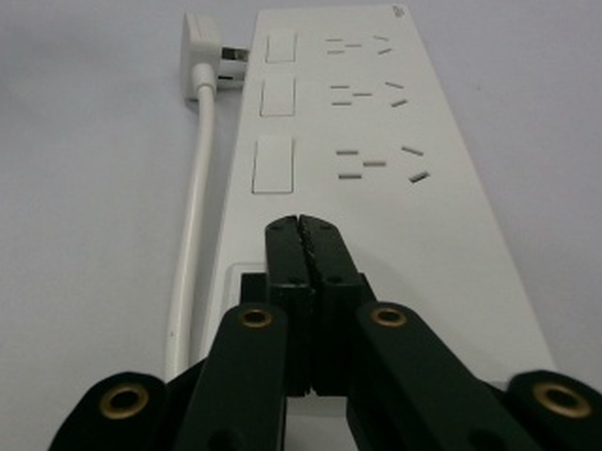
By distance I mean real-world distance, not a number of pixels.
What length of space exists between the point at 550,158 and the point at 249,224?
0.457ft

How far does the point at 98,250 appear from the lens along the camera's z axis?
0.151 m

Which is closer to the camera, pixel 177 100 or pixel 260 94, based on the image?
pixel 260 94

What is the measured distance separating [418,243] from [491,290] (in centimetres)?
2.3

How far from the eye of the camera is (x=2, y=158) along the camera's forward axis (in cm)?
18.7

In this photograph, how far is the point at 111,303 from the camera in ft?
0.449

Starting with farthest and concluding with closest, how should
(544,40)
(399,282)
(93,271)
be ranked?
1. (544,40)
2. (93,271)
3. (399,282)

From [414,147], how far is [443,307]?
65 mm

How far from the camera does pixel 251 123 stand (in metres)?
0.164

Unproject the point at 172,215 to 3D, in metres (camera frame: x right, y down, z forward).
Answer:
(-0.053, -0.004, 0.164)

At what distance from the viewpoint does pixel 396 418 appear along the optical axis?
0.058m

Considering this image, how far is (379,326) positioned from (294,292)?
0.016 meters

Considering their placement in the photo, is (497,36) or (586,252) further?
(497,36)

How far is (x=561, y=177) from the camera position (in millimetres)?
179

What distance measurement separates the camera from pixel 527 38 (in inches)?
10.18

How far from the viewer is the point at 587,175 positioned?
179mm

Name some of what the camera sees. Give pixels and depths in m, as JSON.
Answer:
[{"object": "white power strip", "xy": [373, 123], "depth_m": 0.162}]

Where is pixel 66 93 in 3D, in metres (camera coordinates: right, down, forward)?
(-0.136, -0.077, 0.225)
